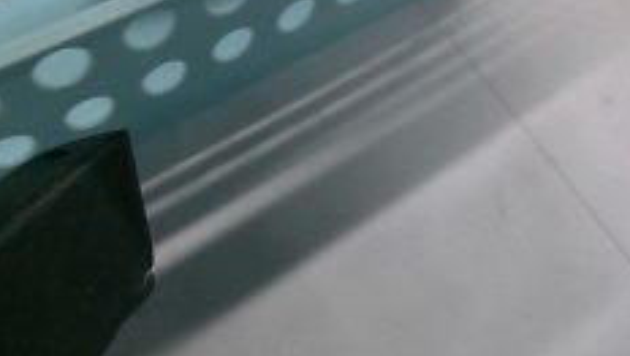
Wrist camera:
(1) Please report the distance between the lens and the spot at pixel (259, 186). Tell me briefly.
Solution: 13.5cm or so.
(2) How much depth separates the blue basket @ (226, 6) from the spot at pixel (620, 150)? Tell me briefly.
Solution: 3.2cm farther.
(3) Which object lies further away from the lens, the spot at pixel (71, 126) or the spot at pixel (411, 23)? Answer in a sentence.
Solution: The spot at pixel (411, 23) is farther.
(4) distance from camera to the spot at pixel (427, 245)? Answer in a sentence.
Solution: It's 13.1cm away.
